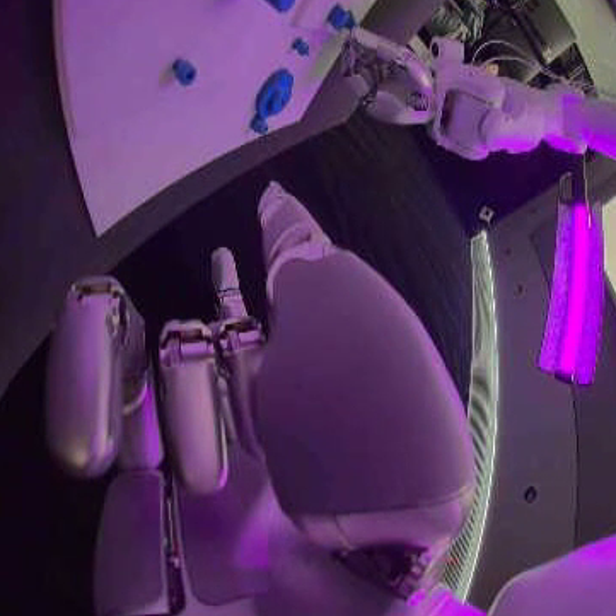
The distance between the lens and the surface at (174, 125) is 6.2 in.
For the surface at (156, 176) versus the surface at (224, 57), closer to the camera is the surface at (224, 57).
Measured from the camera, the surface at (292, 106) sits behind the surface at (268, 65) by 5.4 in.
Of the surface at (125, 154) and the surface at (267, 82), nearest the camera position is the surface at (125, 154).
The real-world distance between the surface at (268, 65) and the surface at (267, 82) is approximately 0.9 in.
